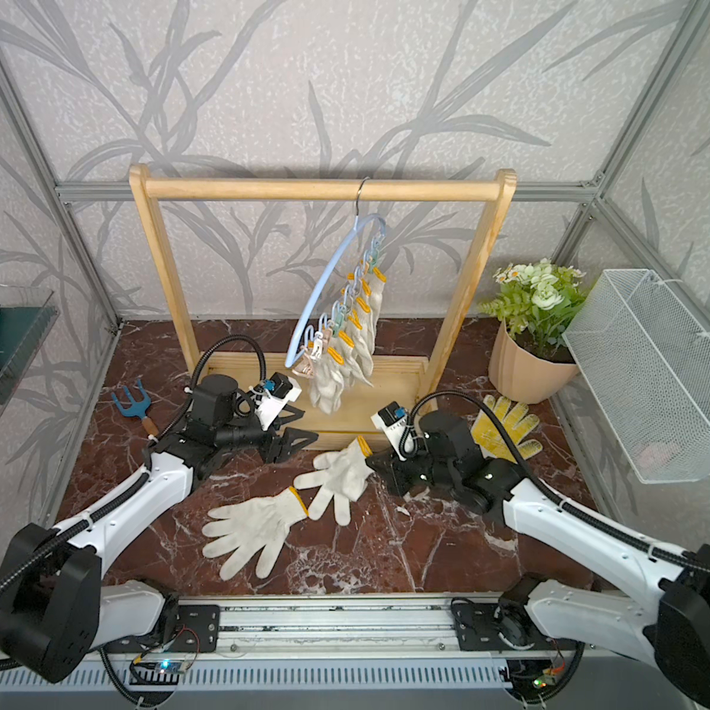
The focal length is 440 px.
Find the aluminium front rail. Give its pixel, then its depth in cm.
(318, 629), 76.4 cm
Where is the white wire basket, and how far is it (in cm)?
(670, 397), 64.8 cm
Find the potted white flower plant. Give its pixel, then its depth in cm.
(530, 360), 91.0 cm
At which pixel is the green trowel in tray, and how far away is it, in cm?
(9, 336), 77.1 cm
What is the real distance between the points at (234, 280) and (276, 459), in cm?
60.9
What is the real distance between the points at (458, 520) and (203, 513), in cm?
51.2
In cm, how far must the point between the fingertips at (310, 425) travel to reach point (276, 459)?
9.4
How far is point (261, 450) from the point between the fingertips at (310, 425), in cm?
10.4
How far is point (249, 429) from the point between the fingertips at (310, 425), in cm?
12.7
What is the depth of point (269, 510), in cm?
87.0
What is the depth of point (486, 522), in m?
0.872
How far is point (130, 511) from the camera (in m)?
0.497
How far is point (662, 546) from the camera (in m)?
0.456
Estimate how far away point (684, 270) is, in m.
0.777
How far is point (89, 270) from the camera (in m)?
1.099
